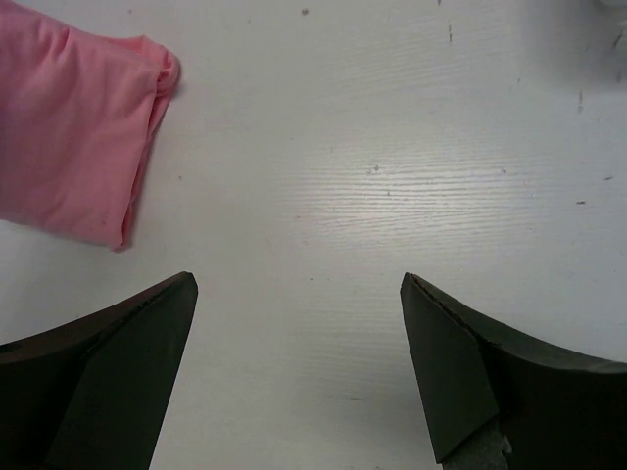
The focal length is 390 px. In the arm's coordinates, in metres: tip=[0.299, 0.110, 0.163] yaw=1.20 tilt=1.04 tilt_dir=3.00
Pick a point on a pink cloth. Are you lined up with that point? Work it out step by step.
Pink cloth: at (85, 97)
Going straight down, the gripper lands at: (378, 283)
Offset right in the picture ≈ -0.257 m
Offset up in the picture ≈ 0.168 m
Picture right, in the arm's axes = (cos(yaw), sin(yaw)) = (cos(1.20), sin(1.20)) = (0.362, 0.932)
Picture up, in the arm's axes = (-sin(yaw), cos(yaw)) = (-0.932, 0.362)
Move = offset right × picture right + offset up × picture up = -0.257 × (0.362, 0.932) + 0.168 × (-0.932, 0.362) = (-0.250, -0.179) m
Goal = tip + move = (0.299, 0.110) + (-0.250, -0.179) = (0.049, -0.069) m
Distance to move = √((-0.250)² + (-0.179)²) = 0.307 m
Lined up (within 0.02 m)? 0.307 ≥ 0.02, so no
